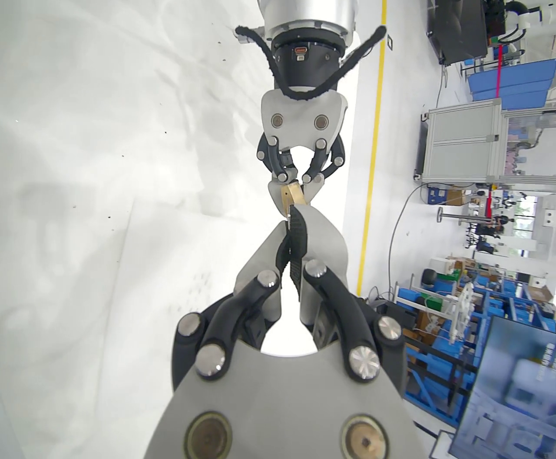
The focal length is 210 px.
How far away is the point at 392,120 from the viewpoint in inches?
85.62

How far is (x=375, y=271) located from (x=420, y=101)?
2.328 meters

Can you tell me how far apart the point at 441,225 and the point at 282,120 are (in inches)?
200.59

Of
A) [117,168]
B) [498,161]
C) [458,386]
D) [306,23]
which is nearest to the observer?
[306,23]

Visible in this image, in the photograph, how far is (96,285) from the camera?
229 mm

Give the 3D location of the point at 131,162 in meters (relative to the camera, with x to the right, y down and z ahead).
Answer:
(-0.181, -0.067, 0.241)

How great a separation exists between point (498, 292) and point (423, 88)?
13.752 feet

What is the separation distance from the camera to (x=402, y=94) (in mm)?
2289

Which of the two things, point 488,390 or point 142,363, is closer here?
point 142,363

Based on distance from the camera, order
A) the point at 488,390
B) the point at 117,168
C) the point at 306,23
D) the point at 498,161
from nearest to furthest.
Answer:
the point at 306,23
the point at 117,168
the point at 488,390
the point at 498,161

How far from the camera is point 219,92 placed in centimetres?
29.9

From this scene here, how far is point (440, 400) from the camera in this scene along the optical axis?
2067 mm

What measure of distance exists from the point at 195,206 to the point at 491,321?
7.414ft

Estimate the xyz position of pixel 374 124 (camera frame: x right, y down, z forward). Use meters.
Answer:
(0.893, -0.897, 1.941)

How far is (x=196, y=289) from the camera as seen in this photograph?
0.306 meters

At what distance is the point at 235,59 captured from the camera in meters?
0.308

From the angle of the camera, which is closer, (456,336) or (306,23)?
(306,23)

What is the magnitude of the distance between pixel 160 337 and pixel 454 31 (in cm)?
439.1

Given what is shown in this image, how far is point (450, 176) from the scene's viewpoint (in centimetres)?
248.6

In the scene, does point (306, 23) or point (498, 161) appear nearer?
point (306, 23)

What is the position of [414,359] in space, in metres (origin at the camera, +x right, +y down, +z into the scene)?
(1.490, 1.577, 2.195)

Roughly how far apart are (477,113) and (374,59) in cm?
152.6

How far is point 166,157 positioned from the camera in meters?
0.265
